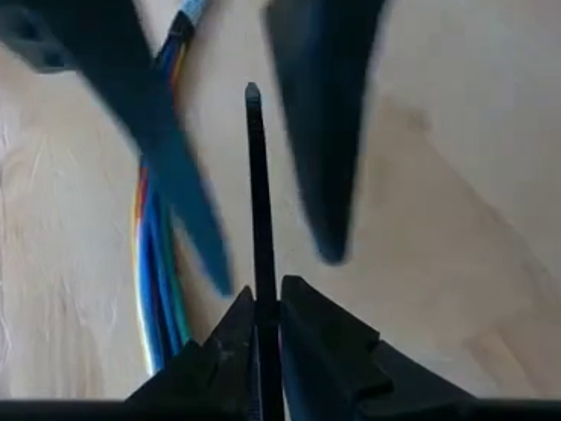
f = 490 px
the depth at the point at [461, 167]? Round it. 15 cm.
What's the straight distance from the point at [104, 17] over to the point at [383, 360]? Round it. 7 cm.
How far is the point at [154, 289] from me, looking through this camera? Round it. 17 cm.
